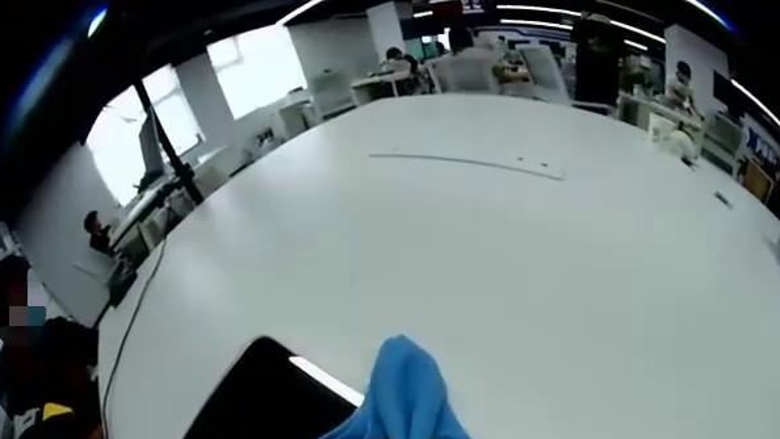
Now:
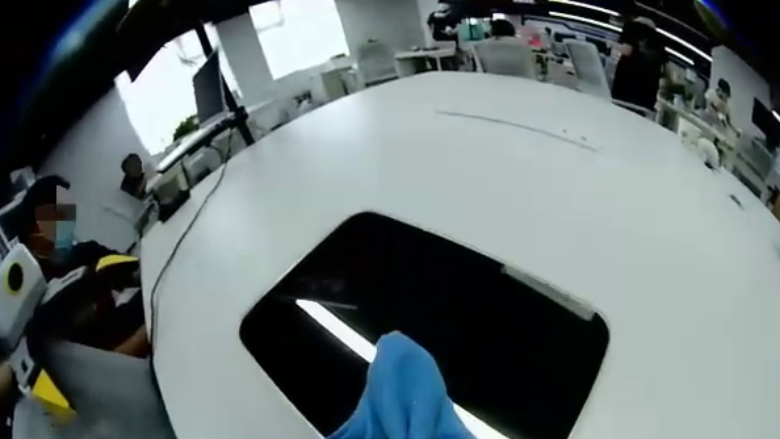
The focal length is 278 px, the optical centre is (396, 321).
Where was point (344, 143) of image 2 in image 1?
[267, 216]
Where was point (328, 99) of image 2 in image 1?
[289, 135]
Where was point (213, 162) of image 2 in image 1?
[180, 211]
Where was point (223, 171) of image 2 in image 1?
[165, 247]
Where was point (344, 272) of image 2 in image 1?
[245, 433]
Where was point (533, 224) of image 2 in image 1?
[473, 339]
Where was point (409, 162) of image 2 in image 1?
[325, 245]
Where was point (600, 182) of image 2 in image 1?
[571, 232]
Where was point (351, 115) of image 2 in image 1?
[285, 169]
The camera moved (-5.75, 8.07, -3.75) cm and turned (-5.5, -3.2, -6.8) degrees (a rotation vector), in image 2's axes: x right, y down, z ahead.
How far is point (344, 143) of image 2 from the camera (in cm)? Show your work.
In image 1: (267, 216)
Lens distortion: too large to triangulate
Depth by eye ≈ 36.2 cm
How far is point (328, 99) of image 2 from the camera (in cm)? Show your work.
In image 1: (289, 135)
Lens distortion: too large to triangulate
Depth by eye ≈ 318.1 cm
